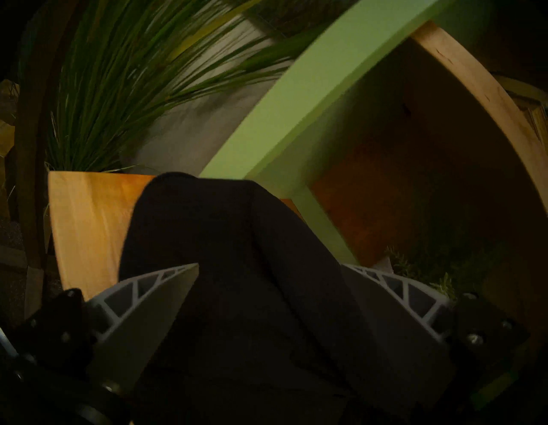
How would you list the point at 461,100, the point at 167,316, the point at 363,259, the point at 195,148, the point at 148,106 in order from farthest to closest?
the point at 195,148, the point at 148,106, the point at 363,259, the point at 461,100, the point at 167,316

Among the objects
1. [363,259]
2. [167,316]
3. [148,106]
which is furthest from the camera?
[148,106]

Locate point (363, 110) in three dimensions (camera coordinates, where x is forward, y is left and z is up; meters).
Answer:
(0.298, -0.141, 0.152)

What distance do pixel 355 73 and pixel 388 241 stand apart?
0.349 meters

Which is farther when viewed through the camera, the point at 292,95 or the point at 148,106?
the point at 148,106

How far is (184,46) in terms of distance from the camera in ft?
1.560

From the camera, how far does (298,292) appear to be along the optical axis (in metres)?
0.156

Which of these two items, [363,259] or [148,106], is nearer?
[363,259]

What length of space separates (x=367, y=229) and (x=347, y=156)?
163mm

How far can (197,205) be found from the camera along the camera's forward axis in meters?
0.179

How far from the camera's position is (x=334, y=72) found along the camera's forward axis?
163 millimetres

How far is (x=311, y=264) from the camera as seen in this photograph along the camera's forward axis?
165mm

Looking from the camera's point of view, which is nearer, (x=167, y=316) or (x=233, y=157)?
(x=167, y=316)

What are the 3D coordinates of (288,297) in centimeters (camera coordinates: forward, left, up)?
(16.0, -1.4, -6.8)

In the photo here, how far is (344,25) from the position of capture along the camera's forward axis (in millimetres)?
152

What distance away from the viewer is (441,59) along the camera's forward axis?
0.132 m

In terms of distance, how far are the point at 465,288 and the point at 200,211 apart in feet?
1.075

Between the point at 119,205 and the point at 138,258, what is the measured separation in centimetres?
9.1

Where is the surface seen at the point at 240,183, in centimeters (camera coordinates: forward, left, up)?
(19.4, 2.8, 2.6)

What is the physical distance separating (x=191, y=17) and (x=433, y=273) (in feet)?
2.409

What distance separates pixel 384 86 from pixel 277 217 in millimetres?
248

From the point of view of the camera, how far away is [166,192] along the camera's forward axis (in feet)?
0.589

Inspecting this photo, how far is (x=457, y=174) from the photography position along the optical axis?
1.077 ft
